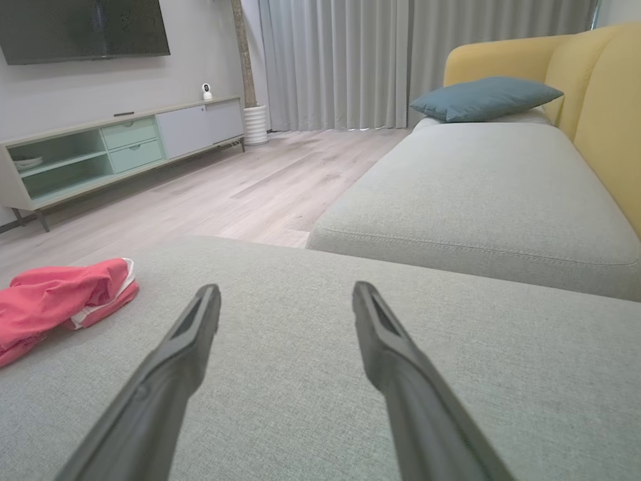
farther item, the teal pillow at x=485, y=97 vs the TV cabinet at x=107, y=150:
TV cabinet
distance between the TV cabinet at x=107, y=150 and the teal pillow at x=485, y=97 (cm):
209.0
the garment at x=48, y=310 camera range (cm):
32.6
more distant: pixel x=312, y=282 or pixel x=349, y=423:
pixel x=312, y=282
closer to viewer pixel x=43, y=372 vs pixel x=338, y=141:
pixel x=43, y=372
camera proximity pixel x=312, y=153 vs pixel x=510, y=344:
pixel x=510, y=344
